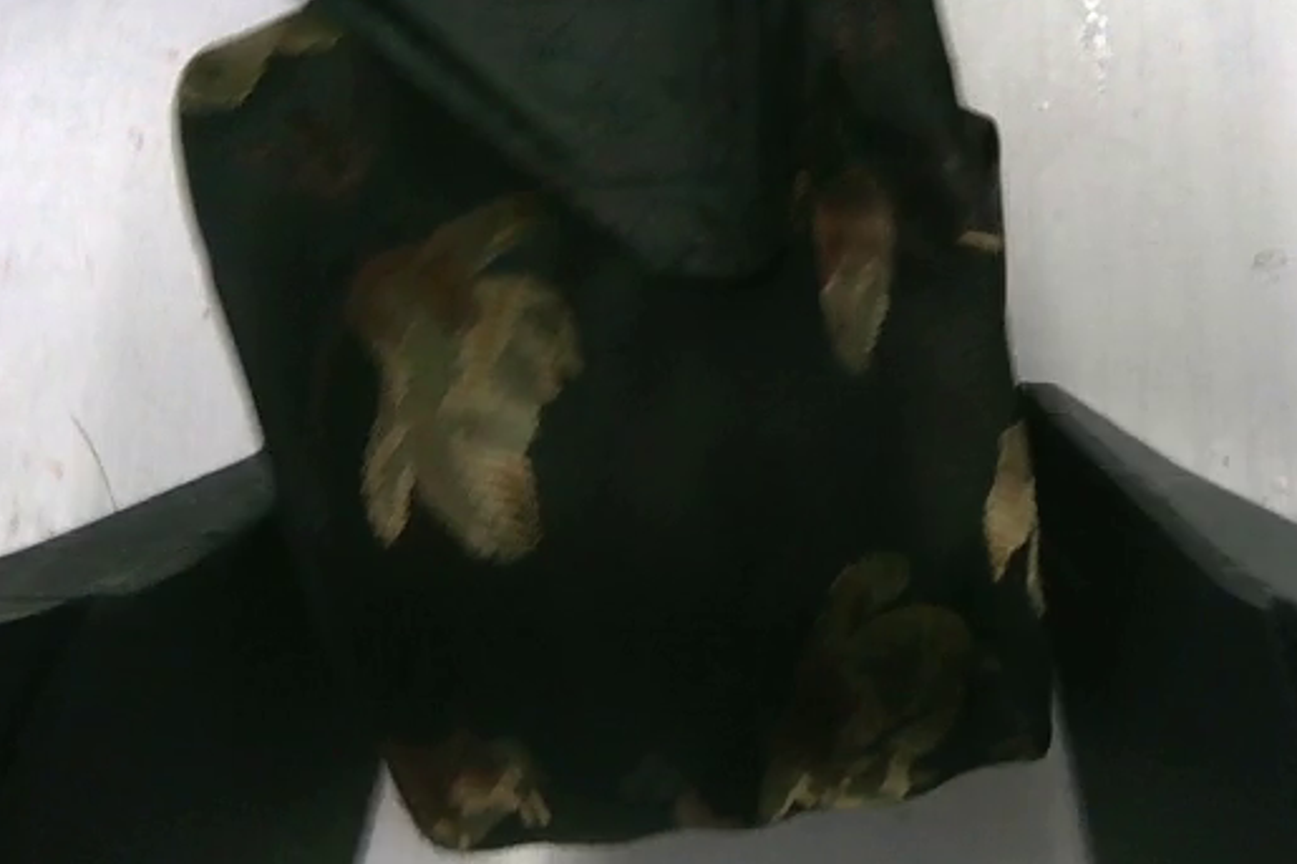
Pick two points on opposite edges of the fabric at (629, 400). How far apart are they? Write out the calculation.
True size ≈ 6.1 cm
Opposite edges: (275, 460), (1003, 337)
Size in the image = √((1003 − 275)² + (460 − 337)²) = 738 px
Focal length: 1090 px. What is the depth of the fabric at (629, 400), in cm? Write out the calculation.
Depth = focal length × true size / size in the image = 1090 × 6.1 / 738 = 9.0 cm
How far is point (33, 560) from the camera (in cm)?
8.3
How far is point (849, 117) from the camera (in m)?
0.095
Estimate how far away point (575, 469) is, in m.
0.089
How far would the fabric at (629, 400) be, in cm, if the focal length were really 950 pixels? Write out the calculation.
Depth = focal length × true size / size in the image = 950 × 6.1 / 738 = 7.9 cm
